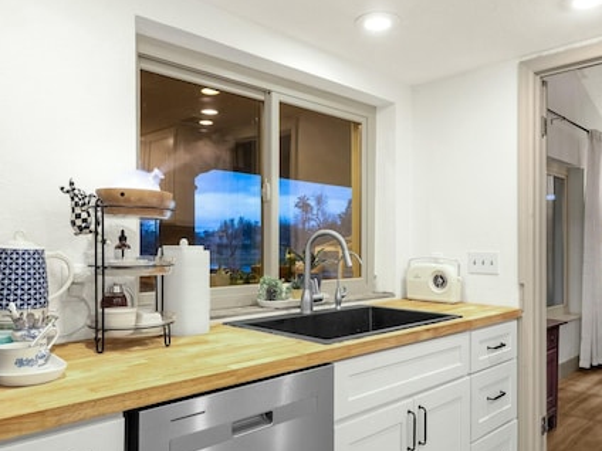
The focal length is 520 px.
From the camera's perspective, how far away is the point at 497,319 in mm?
2275

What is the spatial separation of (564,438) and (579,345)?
1.95 metres

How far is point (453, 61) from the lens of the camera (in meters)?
2.56

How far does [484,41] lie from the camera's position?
2.32m

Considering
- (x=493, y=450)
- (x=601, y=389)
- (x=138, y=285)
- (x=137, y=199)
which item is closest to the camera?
(x=137, y=199)

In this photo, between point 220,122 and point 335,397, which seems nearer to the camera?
point 335,397

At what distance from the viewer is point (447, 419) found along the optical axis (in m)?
1.99

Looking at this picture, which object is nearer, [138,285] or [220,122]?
[138,285]

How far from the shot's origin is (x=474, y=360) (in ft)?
7.03

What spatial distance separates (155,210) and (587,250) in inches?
171

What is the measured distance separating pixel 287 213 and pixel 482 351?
1.09 metres

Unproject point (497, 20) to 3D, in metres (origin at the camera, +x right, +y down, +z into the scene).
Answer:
(0.79, -0.82, 2.11)

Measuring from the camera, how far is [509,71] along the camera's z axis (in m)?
2.52

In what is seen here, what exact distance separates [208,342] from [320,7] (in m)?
1.31

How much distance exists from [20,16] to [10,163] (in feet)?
1.41

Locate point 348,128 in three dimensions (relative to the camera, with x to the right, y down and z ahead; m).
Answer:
(0.27, -0.54, 2.92)

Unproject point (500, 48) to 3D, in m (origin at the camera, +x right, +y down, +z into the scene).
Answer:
(0.92, -0.81, 2.40)

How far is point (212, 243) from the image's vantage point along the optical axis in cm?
227

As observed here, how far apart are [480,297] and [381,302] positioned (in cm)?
50

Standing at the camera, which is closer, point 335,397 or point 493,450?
point 335,397

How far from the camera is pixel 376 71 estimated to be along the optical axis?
8.91 ft

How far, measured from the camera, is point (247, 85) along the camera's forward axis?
2.37 m

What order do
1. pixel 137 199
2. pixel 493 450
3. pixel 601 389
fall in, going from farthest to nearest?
1. pixel 601 389
2. pixel 493 450
3. pixel 137 199
